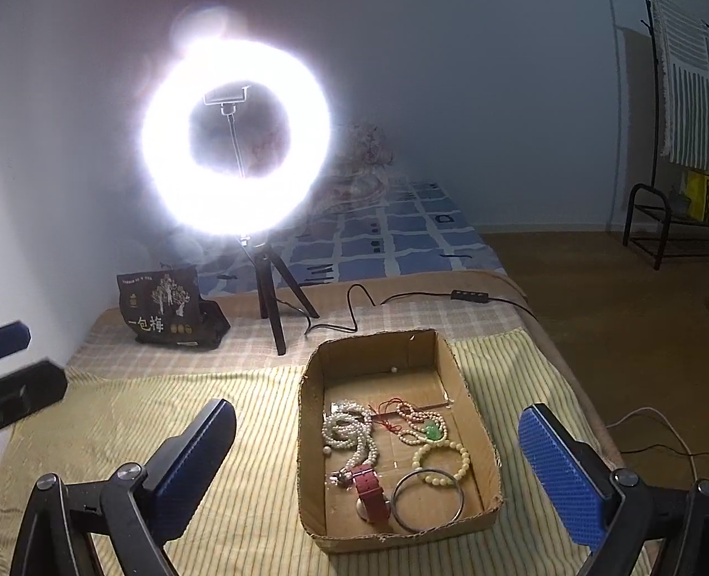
Q1. Let me know the depth of the dark printed bag at <166, 312>. Measure in millimetres. Just the number.
A1. 565

Q2. How far away does the striped yellow cloth at <239, 554> sit from the point where this was shot, in millimetres? Just the number.
A2. 249

Q3. Estimate the depth separation of the green pendant at <432, 430> relative to the red watch at <372, 490>. Measure in millimetres. Just the number.
A3. 102

Q4. Relative to the camera, is pixel <602, 297> farther off than the shallow cardboard box at <400, 537>? Write 1 for yes and 0 for no.
A4. 1

Q5. Which one is closer to the lens, pixel <586, 283> or pixel <434, 354>, in this image?
A5. pixel <434, 354>

Q6. Estimate the true distance between pixel <505, 30> and the striped yellow cloth at <239, 554>. Measure in millimetres. Just the number.
A6. 2080

Q7. At what distance from the camera does pixel <186, 312> appear, in millimetres? Just the number.
A7. 553

Q8. distance the green pendant at <432, 430> and the red watch at <372, 490>
Measure in millimetres. Just the number.
A8. 126

